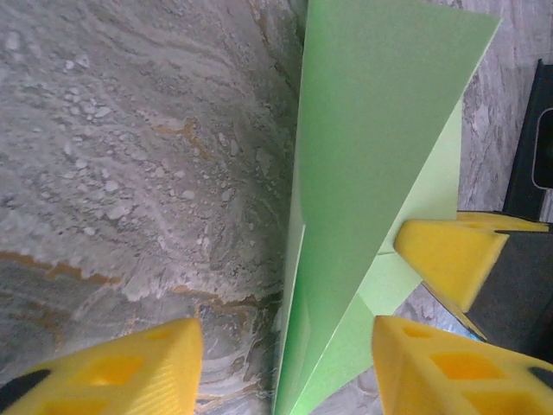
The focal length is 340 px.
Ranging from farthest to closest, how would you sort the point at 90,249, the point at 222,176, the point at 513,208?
the point at 513,208
the point at 222,176
the point at 90,249

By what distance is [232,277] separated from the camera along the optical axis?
0.433 feet

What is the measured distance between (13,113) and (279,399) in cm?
15.0

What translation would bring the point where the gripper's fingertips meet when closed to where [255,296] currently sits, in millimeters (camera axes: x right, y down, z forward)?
(-12, 3, 50)

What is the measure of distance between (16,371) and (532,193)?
55.9 cm

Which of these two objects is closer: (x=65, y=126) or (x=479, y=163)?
(x=65, y=126)

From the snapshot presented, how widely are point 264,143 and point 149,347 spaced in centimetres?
8.4

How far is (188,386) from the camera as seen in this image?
81mm

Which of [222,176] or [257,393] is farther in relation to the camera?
[257,393]

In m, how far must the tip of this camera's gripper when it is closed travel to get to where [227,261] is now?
0.044

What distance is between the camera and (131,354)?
2.77 inches

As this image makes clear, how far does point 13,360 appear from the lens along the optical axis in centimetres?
8.4

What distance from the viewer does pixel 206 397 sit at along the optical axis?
0.133m

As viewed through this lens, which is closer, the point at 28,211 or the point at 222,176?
the point at 28,211

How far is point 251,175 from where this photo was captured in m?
0.130

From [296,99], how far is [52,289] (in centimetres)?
10.7

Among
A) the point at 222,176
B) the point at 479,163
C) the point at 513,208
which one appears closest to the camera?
the point at 222,176

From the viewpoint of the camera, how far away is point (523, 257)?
130 mm

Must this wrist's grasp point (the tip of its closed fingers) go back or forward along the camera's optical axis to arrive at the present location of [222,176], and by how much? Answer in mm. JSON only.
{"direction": "forward", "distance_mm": 27}

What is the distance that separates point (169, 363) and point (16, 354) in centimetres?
4.7

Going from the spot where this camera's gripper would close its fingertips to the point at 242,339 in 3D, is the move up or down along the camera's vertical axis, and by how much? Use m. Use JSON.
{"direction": "down", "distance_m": 0.020}

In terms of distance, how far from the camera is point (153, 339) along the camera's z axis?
76 millimetres

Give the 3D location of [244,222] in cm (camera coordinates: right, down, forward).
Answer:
(-1.4, 0.6, 13.1)

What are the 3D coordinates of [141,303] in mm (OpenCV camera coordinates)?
(-44, 30, 106)

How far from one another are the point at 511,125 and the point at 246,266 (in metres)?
0.442

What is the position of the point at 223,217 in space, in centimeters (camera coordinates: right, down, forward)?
(-2.1, 0.3, 12.4)

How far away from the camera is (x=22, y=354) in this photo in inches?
3.36
